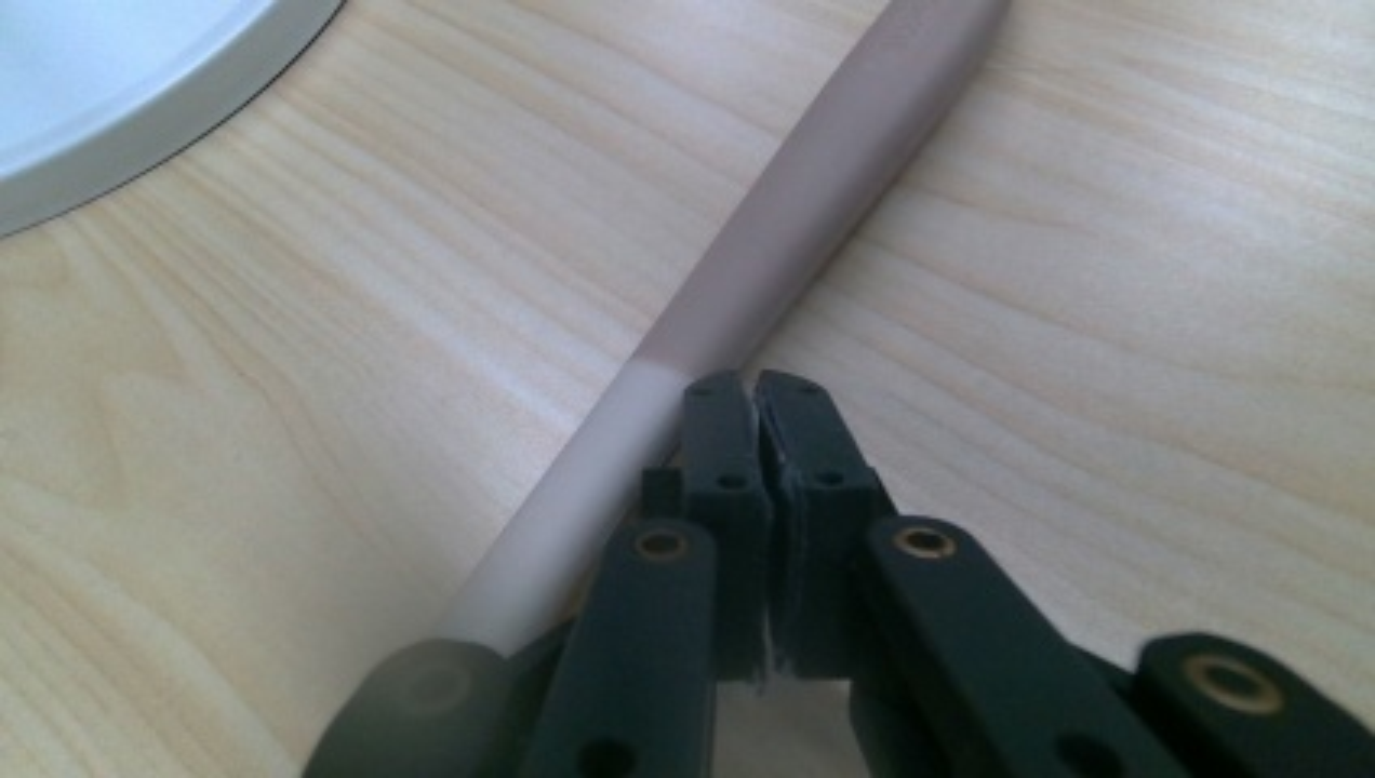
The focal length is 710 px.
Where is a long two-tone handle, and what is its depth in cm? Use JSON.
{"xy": [886, 98], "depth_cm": 12.4}
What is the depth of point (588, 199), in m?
0.142
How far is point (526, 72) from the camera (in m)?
0.160
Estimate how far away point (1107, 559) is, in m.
0.105
